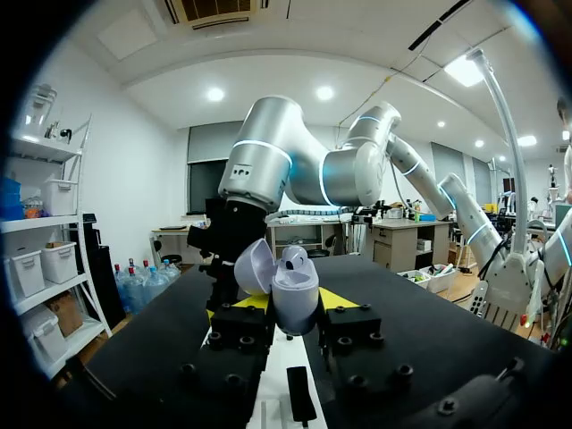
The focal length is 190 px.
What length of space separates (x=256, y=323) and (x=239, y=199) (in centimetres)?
19.6

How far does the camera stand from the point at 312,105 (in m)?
2.419

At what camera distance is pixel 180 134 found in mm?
2643

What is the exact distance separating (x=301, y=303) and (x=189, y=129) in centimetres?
356.9

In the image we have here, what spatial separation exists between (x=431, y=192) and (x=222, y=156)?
115.82 inches

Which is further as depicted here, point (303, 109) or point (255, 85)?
point (303, 109)

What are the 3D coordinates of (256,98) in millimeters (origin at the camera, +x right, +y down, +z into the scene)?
(-514, -1629, 2156)

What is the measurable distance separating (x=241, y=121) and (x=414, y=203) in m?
3.036

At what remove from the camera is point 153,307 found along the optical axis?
304mm

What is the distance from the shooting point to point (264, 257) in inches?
4.35

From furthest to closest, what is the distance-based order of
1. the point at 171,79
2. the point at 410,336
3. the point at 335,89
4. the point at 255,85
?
the point at 335,89
the point at 255,85
the point at 171,79
the point at 410,336

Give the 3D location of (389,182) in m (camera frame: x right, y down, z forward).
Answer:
(1.641, -0.617, 2.940)

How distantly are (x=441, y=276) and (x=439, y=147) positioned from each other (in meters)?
3.446

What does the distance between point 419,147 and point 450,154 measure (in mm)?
1167

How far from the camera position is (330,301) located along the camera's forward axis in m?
0.095

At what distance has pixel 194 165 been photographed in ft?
9.217

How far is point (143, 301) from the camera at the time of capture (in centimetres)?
115.7

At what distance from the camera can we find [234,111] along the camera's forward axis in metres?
2.415

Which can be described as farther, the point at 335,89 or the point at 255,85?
the point at 335,89

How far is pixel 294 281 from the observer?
0.311 feet

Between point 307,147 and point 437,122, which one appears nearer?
point 307,147

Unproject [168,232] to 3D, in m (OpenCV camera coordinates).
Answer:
(-1.619, 0.186, 2.021)

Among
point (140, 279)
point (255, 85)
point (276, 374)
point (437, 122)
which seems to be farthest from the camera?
point (437, 122)
